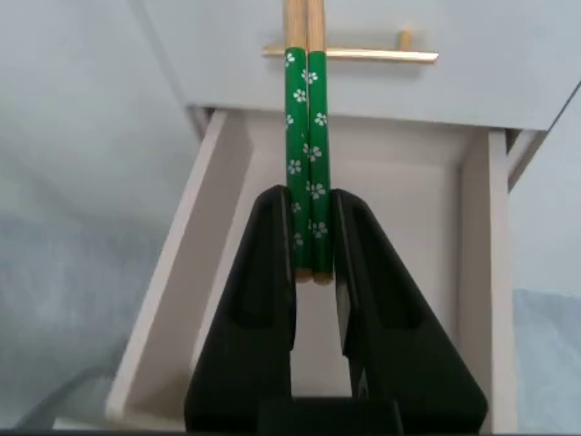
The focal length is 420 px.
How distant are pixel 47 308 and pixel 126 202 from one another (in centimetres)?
44.7

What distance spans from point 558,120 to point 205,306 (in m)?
0.461

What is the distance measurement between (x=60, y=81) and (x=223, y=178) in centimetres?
23.3

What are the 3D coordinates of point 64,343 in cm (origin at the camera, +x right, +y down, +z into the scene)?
(-53.8, 30.0, 98.3)

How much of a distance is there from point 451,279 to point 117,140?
50.9 cm

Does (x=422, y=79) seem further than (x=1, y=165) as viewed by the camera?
No

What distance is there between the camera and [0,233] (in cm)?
113.0

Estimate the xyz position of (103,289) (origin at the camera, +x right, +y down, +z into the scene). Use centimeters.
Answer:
(-46.3, 17.7, 102.7)

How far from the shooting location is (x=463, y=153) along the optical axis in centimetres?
59.4

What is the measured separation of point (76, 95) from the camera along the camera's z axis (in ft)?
1.728

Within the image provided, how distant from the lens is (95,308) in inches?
39.72

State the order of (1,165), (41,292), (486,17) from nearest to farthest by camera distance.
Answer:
(486,17) < (1,165) < (41,292)

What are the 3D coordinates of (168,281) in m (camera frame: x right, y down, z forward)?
(-0.135, 0.070, 0.460)

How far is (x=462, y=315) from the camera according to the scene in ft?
1.696

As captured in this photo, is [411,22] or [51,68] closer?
[411,22]

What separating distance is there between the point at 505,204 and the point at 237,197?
0.360 meters

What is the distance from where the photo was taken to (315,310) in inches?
22.15

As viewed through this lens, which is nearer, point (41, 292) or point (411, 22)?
point (411, 22)

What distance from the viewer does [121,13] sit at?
0.393 meters

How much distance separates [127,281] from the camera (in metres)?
1.026

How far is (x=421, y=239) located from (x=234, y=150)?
0.293 metres

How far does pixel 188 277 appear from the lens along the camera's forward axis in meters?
0.508

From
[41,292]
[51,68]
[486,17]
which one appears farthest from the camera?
[41,292]
